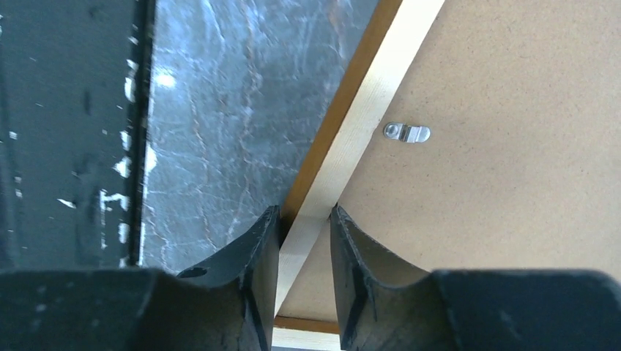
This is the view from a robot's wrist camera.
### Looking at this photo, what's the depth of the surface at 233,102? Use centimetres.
12.9 cm

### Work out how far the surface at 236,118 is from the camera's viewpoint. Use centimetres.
13.2 cm

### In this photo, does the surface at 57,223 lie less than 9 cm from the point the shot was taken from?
no

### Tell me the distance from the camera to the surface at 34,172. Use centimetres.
12.3 cm

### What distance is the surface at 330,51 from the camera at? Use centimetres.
12.8 cm

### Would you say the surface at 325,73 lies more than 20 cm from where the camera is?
no

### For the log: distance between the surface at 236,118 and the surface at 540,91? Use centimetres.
13.9 cm

